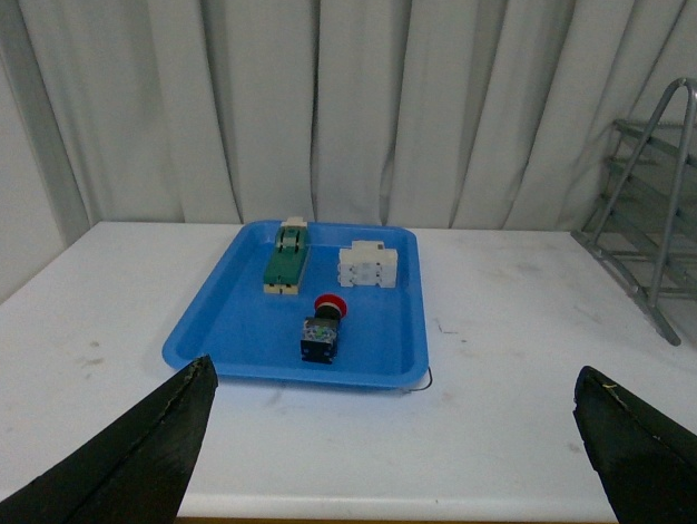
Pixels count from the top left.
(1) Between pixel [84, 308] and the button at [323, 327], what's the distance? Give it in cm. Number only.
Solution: 30.4
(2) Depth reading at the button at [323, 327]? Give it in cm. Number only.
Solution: 46.4
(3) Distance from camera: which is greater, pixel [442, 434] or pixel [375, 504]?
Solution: pixel [442, 434]
